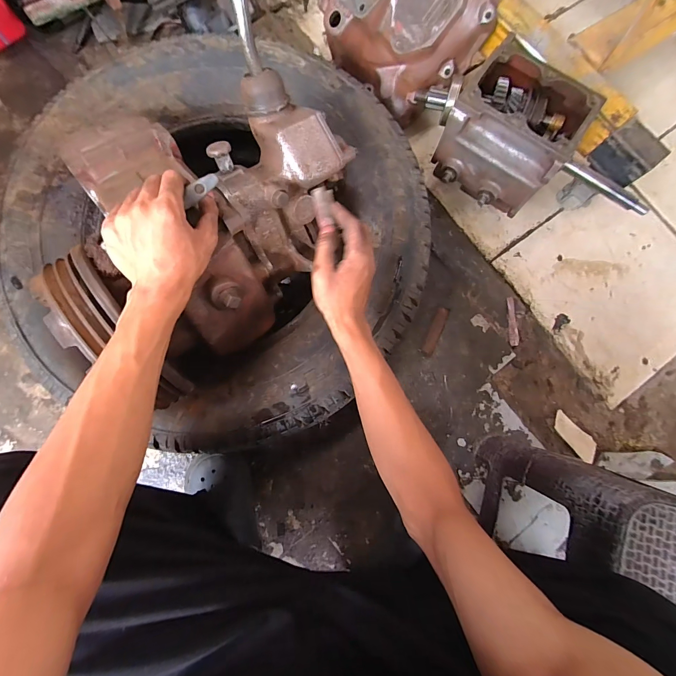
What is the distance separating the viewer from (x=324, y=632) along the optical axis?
0.367 meters

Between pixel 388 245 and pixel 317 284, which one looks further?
pixel 388 245

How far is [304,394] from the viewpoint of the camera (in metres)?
0.476

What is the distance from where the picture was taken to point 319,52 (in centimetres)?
77.7

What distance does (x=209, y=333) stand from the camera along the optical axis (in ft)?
1.323

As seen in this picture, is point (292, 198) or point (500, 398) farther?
point (500, 398)

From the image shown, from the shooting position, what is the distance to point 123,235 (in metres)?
0.310

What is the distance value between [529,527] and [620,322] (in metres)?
0.479

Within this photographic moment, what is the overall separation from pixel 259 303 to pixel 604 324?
743 millimetres

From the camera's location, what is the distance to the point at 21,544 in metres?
0.207

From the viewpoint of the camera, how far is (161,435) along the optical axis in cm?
47.1

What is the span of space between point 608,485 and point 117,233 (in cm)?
61.0

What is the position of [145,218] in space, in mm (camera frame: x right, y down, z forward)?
(-182, -113, 306)

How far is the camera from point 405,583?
0.591 metres

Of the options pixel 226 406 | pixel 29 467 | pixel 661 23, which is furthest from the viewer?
pixel 661 23

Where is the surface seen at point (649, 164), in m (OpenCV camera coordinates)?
(0.570, -0.317, 0.591)

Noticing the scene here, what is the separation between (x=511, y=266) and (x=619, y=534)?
0.528 m

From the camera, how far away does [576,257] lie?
0.727m

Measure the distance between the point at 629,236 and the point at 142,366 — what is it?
3.221ft

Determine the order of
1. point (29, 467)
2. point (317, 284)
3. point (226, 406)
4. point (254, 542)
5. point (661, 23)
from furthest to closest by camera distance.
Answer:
1. point (661, 23)
2. point (254, 542)
3. point (226, 406)
4. point (317, 284)
5. point (29, 467)

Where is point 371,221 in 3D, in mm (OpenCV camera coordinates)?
(54, -189, 524)

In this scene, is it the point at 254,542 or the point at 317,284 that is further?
the point at 254,542

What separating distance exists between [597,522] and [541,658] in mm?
228
